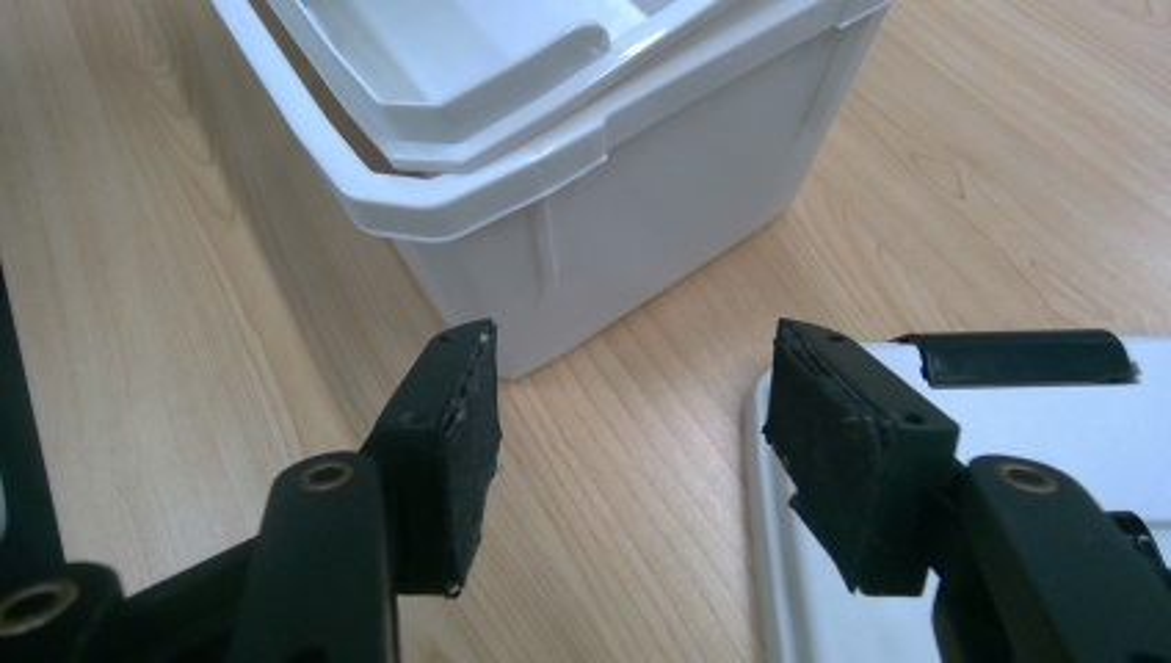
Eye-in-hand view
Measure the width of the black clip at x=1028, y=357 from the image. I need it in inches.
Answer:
around 0.7 inches
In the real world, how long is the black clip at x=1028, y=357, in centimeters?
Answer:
around 6.9 centimeters
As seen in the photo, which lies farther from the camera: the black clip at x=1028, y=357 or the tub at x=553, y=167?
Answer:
the black clip
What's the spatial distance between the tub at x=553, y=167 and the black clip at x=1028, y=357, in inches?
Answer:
around 7.2 inches
